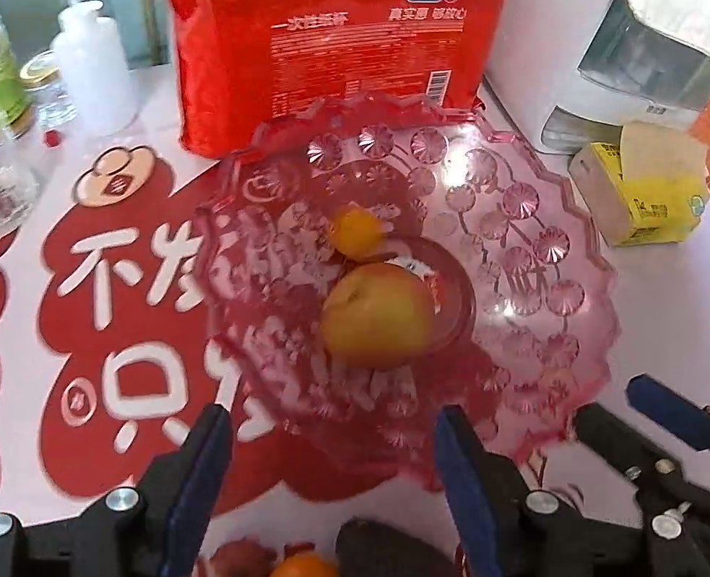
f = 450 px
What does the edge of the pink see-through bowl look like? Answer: It has a wavy, scalloped edge.
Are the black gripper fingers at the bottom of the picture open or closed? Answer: The gripper fingers are open, with a clear gap between them.
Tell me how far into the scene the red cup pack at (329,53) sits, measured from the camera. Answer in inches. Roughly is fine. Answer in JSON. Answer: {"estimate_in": 11}
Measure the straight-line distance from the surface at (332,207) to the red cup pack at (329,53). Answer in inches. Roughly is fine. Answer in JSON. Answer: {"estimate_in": 5}
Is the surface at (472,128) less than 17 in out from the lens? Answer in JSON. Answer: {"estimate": true}
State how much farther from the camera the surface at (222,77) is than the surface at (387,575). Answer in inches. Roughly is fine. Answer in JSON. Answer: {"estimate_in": 3}
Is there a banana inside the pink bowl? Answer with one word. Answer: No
